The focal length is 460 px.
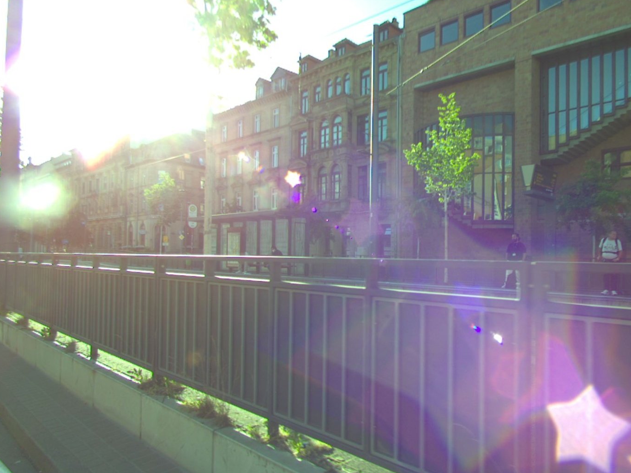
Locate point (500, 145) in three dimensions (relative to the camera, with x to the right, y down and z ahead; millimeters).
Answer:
(12917, -6156, 31118)

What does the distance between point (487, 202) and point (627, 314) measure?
2101cm

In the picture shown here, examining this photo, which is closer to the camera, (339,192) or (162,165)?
(339,192)

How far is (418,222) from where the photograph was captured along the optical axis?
27781mm

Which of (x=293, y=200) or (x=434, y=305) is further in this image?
(x=293, y=200)

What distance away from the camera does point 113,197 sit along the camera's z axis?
71813mm

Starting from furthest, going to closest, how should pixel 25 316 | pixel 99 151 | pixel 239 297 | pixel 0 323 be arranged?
pixel 99 151
pixel 239 297
pixel 0 323
pixel 25 316

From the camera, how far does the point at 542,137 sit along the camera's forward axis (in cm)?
2652

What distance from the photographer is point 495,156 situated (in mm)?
31467

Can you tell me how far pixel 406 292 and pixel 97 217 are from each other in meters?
72.4

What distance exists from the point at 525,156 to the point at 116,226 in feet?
203

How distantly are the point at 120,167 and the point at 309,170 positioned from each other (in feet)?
140

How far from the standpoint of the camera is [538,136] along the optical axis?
26.6 metres

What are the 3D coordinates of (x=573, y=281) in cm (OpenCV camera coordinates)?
(730, 124, 1243)

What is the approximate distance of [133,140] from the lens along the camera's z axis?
69432mm

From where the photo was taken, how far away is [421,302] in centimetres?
1144

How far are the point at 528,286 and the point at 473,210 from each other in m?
14.4

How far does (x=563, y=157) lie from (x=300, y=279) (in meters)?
19.2

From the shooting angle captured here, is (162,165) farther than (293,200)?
Yes

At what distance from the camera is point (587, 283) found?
40.0 feet

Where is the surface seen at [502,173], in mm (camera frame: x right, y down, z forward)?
(11952, -3891, 28458)

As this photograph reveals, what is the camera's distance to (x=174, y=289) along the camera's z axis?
16106mm

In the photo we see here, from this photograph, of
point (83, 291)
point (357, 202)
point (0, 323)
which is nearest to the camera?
point (83, 291)
